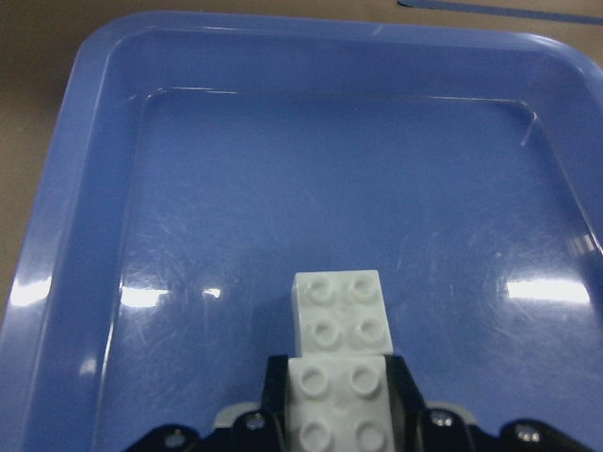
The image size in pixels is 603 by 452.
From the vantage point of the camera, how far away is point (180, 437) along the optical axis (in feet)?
0.345

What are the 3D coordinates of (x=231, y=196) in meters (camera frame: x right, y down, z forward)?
(-0.033, -0.014, 0.202)

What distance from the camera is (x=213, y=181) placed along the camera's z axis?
0.206 meters

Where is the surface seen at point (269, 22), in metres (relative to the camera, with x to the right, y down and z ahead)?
(-0.017, -0.102, 0.219)

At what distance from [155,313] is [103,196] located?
5.1 centimetres

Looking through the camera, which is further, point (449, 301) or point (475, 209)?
point (475, 209)

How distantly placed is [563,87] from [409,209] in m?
0.118

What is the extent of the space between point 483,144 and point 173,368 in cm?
19.1

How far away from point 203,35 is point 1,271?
138mm

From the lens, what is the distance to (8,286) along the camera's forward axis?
0.171 m

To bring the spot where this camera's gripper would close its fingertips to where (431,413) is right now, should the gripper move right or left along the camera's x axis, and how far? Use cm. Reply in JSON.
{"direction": "right", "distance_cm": 2.2}

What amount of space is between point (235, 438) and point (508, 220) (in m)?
0.166

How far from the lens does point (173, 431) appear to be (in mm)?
106

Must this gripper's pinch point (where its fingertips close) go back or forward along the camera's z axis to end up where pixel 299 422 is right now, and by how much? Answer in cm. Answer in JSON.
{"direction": "back", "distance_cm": 2.8}

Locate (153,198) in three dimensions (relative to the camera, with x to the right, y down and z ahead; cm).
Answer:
(-6.8, -1.3, 19.7)

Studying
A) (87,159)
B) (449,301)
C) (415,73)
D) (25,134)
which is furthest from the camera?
(415,73)

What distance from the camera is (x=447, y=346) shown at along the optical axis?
176 mm

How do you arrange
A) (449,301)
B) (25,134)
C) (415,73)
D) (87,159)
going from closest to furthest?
(87,159)
(449,301)
(25,134)
(415,73)

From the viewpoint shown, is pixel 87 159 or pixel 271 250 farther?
pixel 271 250

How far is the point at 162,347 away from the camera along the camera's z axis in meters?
0.164

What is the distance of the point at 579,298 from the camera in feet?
0.639

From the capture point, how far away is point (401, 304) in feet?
0.602

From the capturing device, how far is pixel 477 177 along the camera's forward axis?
225mm

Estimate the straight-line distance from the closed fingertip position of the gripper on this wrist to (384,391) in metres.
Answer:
0.027

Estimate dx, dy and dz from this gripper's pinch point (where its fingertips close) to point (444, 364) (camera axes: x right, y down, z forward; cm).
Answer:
(4.4, -0.3, 1.2)

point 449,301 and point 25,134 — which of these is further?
point 25,134
